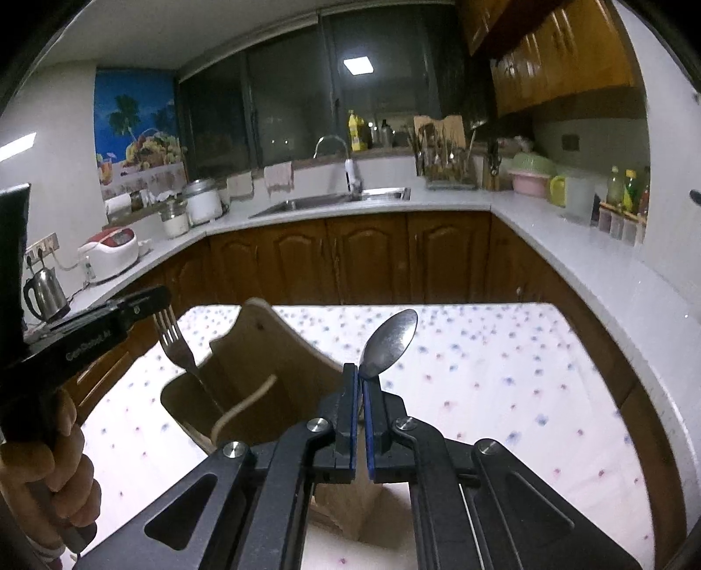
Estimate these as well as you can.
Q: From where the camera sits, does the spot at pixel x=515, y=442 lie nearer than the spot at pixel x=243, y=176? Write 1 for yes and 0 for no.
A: 1
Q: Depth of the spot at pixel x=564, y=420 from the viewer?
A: 8.2 in.
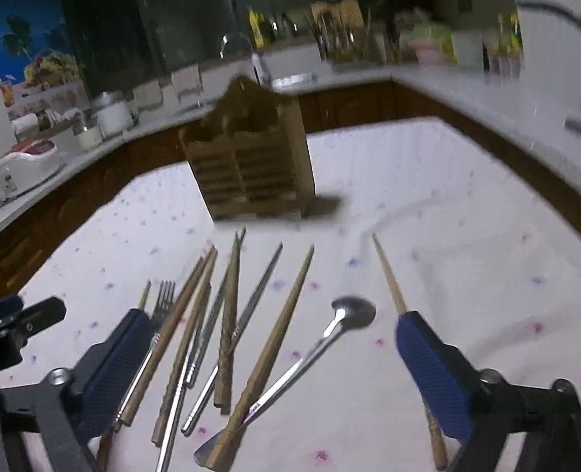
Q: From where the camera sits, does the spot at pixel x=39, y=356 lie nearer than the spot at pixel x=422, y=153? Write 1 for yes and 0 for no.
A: 1
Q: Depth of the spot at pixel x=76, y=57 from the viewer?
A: 67.3 in.
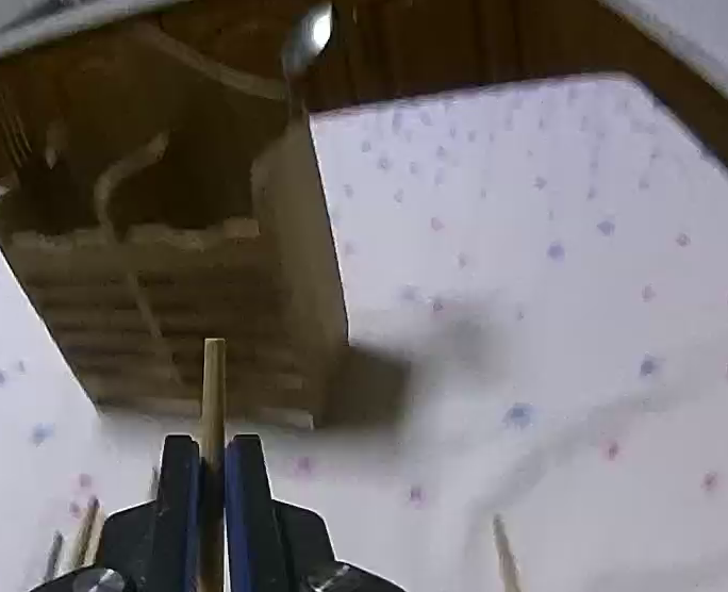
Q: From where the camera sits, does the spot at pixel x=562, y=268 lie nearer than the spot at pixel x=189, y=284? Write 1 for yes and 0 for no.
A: 0
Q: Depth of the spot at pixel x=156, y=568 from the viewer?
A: 3.1 in.
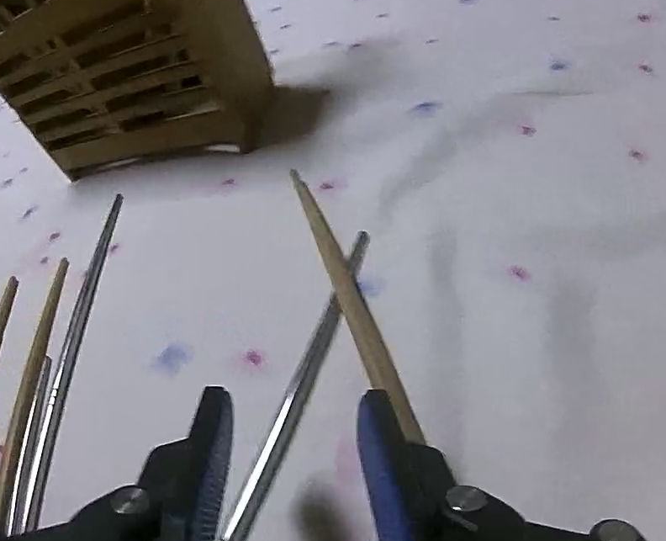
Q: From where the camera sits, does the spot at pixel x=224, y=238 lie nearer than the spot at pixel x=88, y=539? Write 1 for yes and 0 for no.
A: 0
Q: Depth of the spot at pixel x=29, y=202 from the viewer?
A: 12.1 in.
